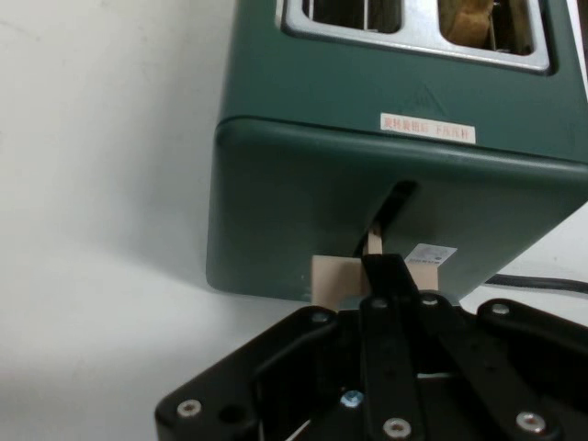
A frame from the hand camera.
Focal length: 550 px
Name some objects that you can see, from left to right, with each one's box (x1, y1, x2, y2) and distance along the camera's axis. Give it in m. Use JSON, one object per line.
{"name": "green toaster", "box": [207, 0, 588, 302], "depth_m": 0.169}
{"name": "bread slice", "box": [439, 0, 493, 48], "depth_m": 0.219}

